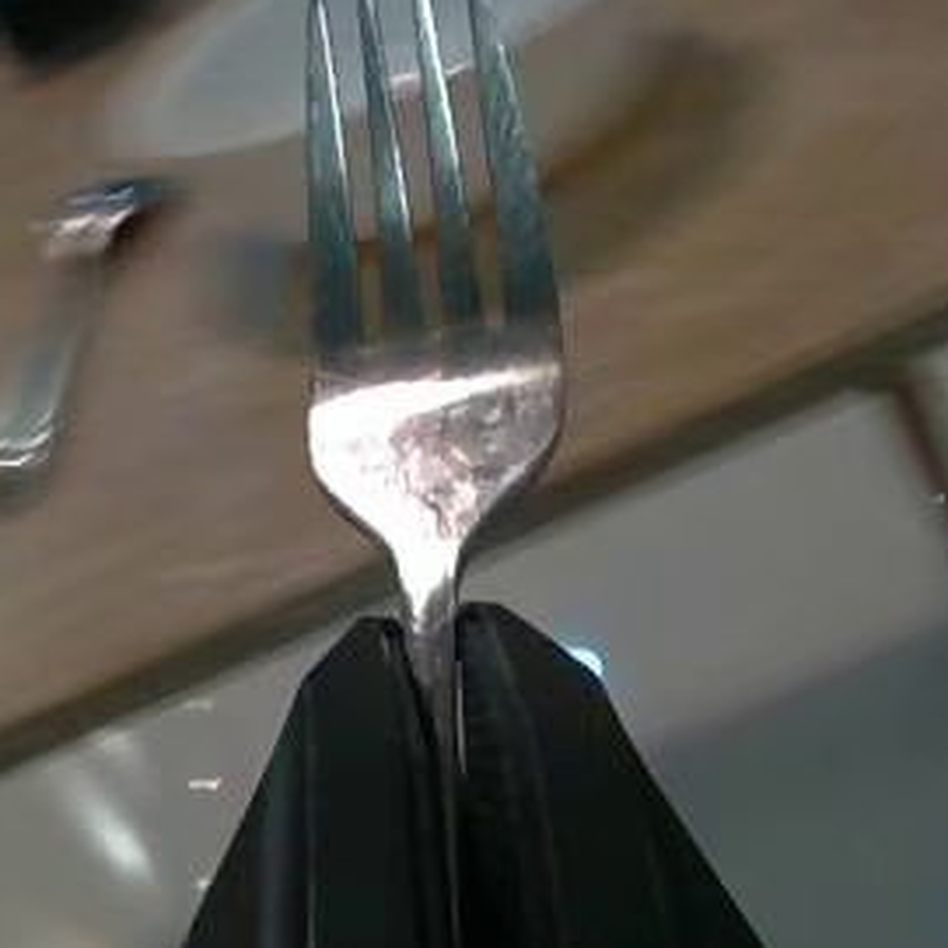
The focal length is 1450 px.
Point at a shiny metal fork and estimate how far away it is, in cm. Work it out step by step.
Pixel: (432, 404)
Edges: (316, 367), (561, 367)
Size in pixels = 561 − 316 = 245 px
Real size ≈ 2.3 cm
Distance from the camera = focal length × real size ÷ size in pixels = 1450 × 2.3 ÷ 245 = 13.6 cm
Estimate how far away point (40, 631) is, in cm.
32.3
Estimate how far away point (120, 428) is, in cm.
37.8
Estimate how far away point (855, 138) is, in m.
0.310
